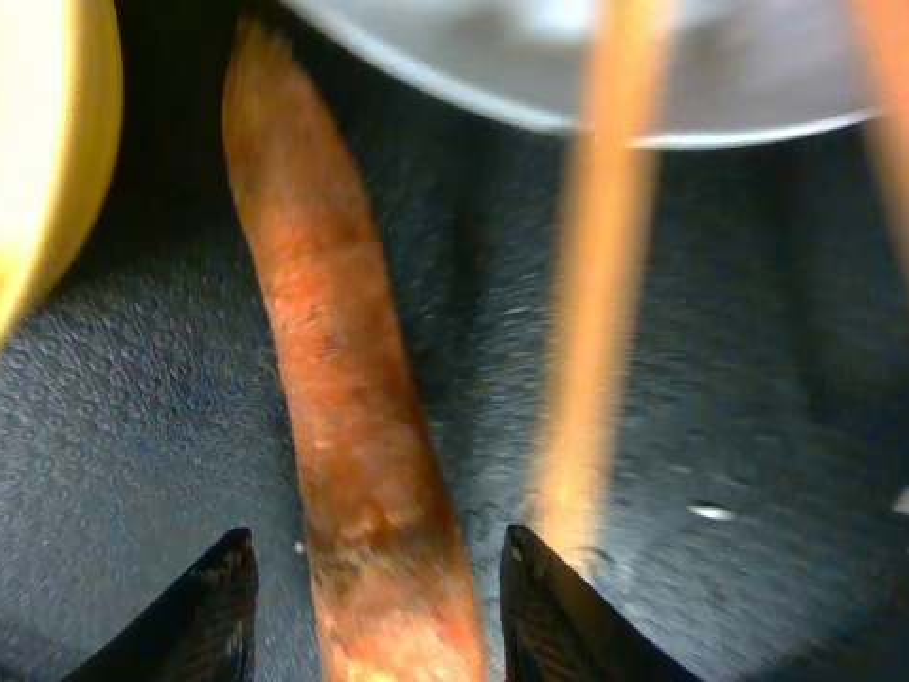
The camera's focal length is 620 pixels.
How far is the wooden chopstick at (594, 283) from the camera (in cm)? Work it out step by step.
Actual size ≈ 1.5 cm
Edge pixels: (559, 279), (638, 288)
Size in the image = √((638 − 559)² + (288 − 279)²) = 80 px
Distance = focal length × actual size / size in the image = 620 × 1.5 / 80 = 11.6 cm
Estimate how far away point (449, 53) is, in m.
0.093
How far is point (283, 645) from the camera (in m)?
0.131
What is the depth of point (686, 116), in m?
0.095
